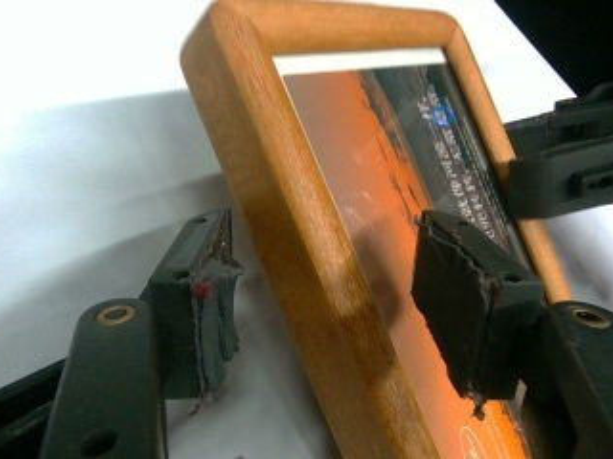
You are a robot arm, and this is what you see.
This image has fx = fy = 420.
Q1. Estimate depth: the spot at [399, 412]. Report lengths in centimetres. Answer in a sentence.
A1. The distance between the lens and the spot at [399, 412] is 8.1 cm.

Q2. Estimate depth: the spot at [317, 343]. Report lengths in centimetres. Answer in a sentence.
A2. The distance between the lens and the spot at [317, 343] is 8.4 cm.

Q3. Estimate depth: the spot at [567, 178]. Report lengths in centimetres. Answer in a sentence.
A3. The distance between the lens and the spot at [567, 178] is 15.5 cm.

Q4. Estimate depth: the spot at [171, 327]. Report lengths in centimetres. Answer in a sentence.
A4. The distance between the lens and the spot at [171, 327] is 7.1 cm.

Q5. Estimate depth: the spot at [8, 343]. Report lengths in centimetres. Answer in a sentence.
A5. The distance between the lens and the spot at [8, 343] is 9.4 cm.

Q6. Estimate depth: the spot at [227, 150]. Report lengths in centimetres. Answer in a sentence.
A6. The distance between the lens and the spot at [227, 150] is 8.6 cm.

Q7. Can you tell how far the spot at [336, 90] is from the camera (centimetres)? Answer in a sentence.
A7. The depth at the spot at [336, 90] is 12.0 cm.

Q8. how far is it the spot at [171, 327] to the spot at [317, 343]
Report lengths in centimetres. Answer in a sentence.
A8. The spot at [317, 343] lies at a distance from the spot at [171, 327] of about 2.9 cm.

